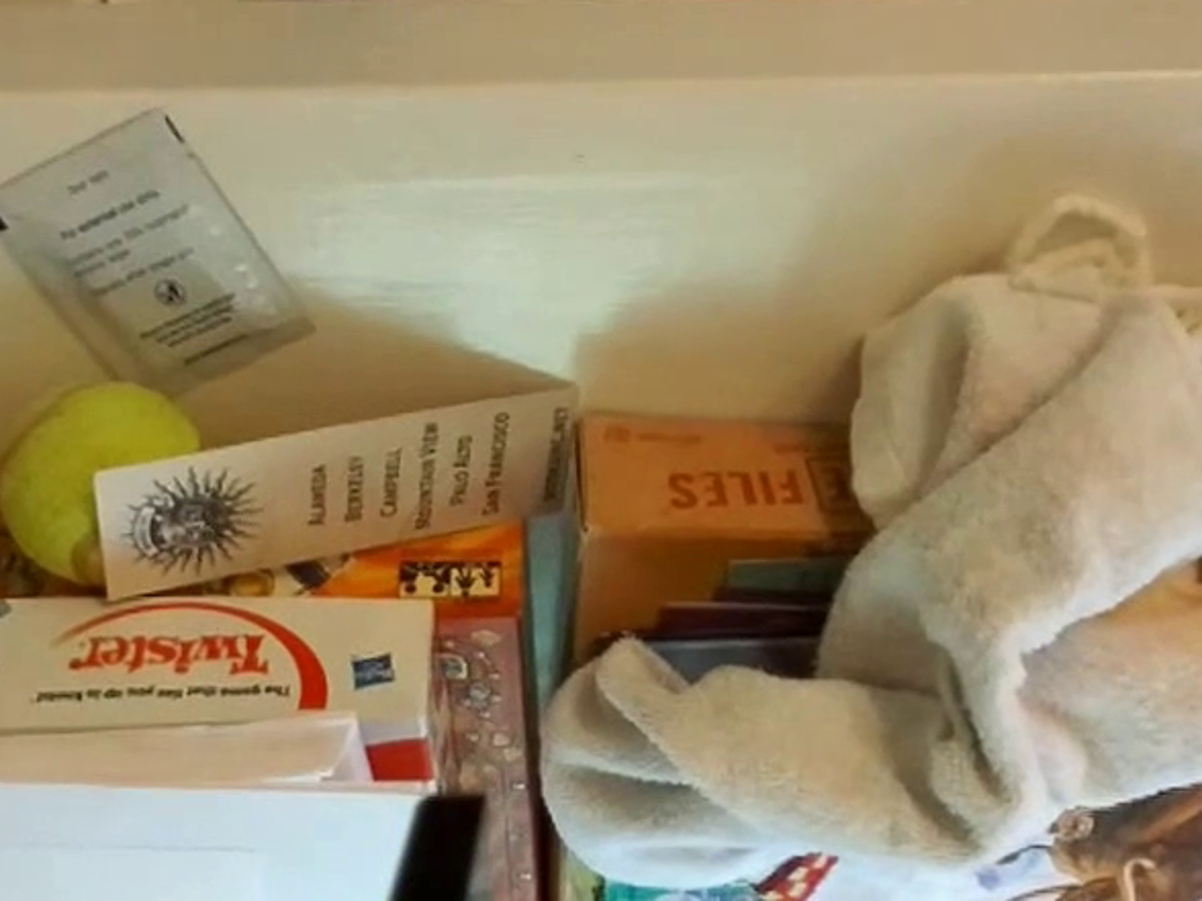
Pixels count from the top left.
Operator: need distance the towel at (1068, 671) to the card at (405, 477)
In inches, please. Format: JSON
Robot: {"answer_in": 8.1}
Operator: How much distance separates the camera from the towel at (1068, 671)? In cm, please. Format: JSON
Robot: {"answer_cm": 42.4}
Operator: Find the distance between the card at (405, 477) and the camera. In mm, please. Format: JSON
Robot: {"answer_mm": 464}
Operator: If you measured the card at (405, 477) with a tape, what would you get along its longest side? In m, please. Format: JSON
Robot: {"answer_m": 0.146}
